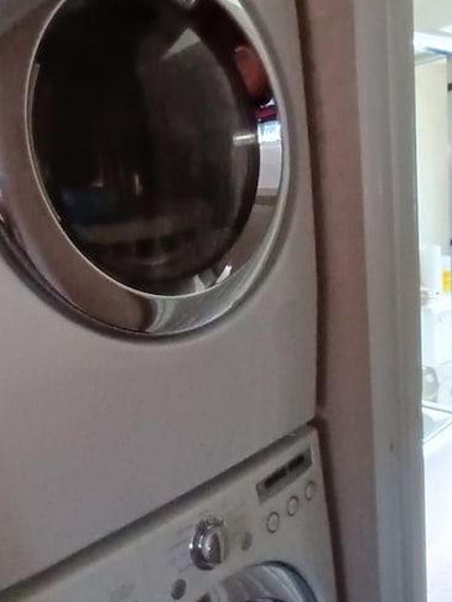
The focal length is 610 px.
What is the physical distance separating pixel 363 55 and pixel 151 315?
56 cm

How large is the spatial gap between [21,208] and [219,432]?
423mm

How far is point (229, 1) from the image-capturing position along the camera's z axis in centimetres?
83

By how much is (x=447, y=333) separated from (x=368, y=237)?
181 cm

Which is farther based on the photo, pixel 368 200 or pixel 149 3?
pixel 368 200

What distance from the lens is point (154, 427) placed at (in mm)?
775

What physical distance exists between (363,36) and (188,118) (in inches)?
13.4

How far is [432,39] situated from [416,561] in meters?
2.00

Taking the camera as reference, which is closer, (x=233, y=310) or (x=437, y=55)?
(x=233, y=310)

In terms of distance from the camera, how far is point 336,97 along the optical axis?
1.02 m

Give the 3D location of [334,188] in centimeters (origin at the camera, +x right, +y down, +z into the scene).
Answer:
(19, -19, 106)

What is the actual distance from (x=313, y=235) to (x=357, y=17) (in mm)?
347

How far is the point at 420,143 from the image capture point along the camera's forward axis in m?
2.58

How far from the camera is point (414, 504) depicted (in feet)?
3.66

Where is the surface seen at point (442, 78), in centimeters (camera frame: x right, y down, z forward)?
(89, -91, 250)

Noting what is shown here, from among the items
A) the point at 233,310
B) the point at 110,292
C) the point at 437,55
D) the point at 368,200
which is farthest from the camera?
the point at 437,55

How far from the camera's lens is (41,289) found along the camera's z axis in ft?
2.14

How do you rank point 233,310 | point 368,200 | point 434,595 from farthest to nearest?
point 434,595 → point 368,200 → point 233,310

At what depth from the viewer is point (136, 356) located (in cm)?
74

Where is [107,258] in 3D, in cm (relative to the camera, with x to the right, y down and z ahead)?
(-14, -5, 73)

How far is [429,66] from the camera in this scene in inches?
97.8

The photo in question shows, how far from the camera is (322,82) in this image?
1.03 meters

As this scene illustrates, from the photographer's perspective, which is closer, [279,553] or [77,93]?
[77,93]
